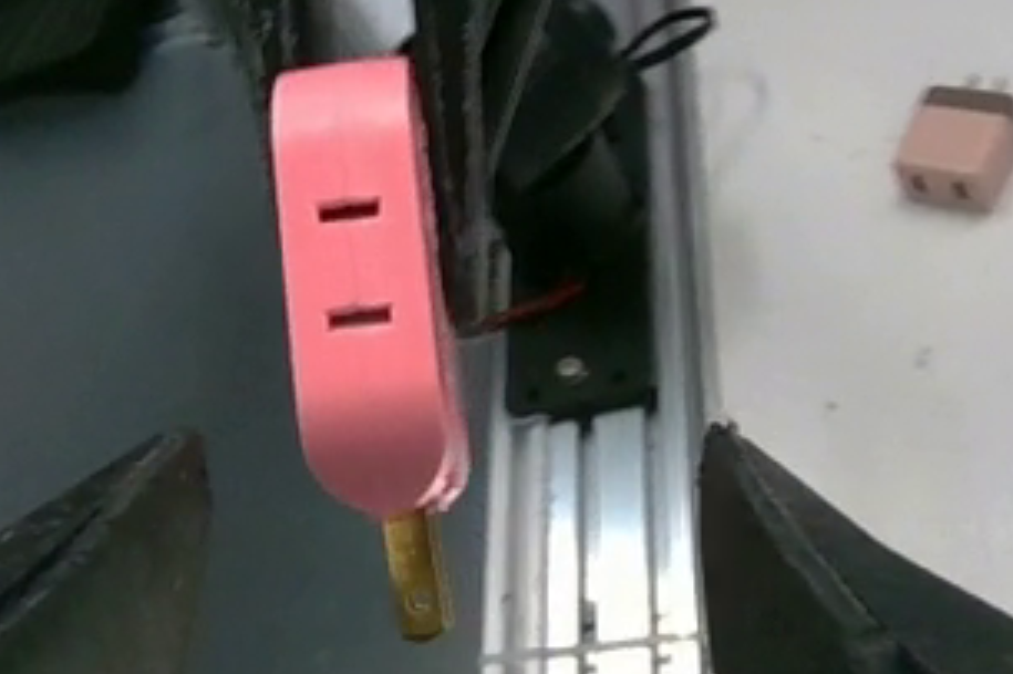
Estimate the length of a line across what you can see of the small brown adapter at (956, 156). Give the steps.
True size ≈ 5.2 cm
Edge pixels: (945, 204), (975, 85)
Apparent size = √((975 - 945)² + (204 - 85)²) = 123 px
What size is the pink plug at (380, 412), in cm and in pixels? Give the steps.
True size ≈ 7.5 cm
Edge pixels: (330, 64), (412, 636)
Apparent size = √((412 - 330)² + (636 - 64)²) = 578 px
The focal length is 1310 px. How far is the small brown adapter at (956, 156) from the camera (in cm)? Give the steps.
Distance from the camera = focal length × true size / apparent size = 1310 × 5.2 / 123 = 55.4 cm
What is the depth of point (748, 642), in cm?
11.6
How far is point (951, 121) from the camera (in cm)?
54.9
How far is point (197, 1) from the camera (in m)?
0.836
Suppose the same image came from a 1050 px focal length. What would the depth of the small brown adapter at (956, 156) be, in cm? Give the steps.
Distance from the camera = focal length × true size / apparent size = 1050 × 5.2 / 123 = 44.4 cm
